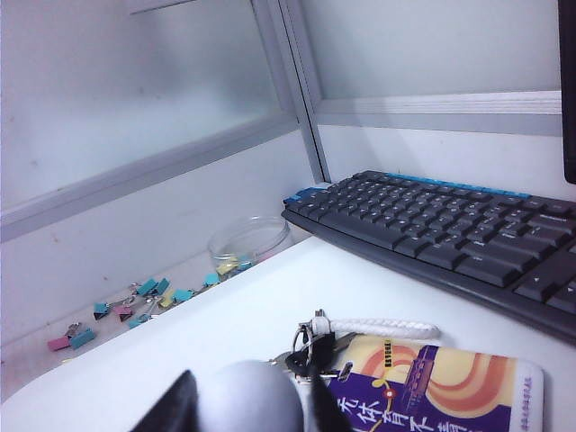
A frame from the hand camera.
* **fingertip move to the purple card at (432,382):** right: 85 mm, down: 119 mm and forward: 87 mm
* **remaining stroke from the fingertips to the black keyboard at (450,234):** 216 mm
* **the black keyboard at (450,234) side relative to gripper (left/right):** right
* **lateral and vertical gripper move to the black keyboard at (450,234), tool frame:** right: 132 mm and down: 106 mm
